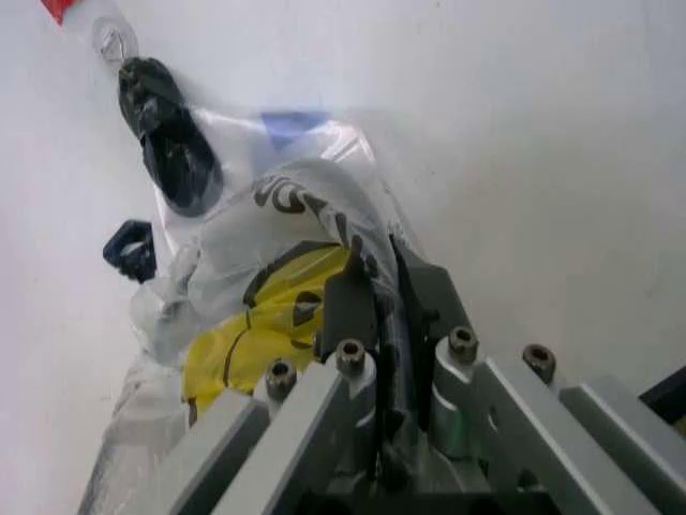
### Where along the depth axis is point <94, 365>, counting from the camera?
0.409 m

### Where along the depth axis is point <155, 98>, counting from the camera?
0.301 m

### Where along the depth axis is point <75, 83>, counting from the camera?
0.314 m

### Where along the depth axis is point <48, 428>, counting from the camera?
0.436 m

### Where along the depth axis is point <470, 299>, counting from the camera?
0.383 m

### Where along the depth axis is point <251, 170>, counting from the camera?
0.323 m

